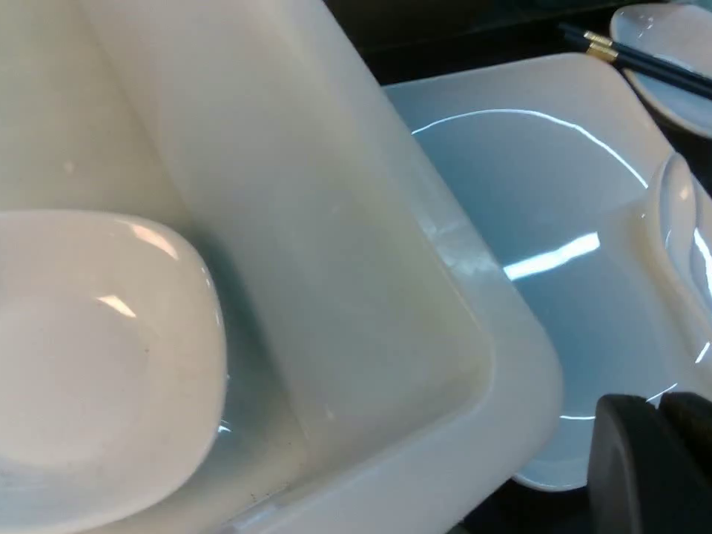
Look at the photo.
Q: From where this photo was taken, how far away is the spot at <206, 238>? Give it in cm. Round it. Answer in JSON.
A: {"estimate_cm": 32}
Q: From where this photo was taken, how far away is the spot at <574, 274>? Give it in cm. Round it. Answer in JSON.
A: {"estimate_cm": 37}
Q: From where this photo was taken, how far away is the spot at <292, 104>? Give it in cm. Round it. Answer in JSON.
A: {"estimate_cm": 22}
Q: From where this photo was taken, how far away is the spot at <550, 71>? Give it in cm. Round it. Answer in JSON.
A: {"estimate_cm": 43}
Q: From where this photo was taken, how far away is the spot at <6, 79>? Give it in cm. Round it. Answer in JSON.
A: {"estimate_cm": 34}
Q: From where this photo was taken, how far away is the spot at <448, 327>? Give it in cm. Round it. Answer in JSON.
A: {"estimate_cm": 19}
